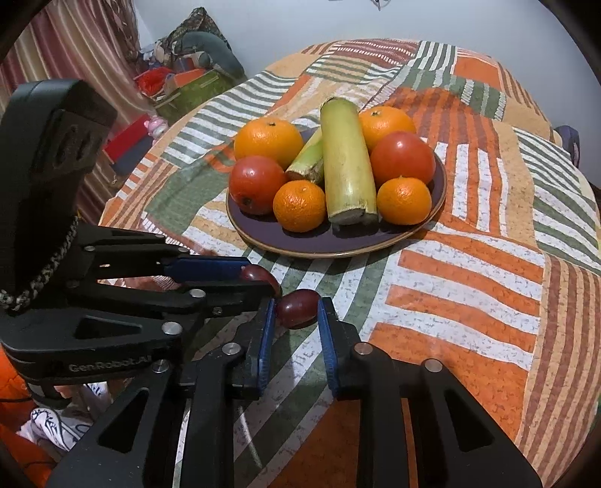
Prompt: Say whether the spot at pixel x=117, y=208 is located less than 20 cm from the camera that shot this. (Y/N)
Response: N

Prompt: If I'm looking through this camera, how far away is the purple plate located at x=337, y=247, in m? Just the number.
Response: 0.140

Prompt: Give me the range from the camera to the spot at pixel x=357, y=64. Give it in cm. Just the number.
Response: 36.4

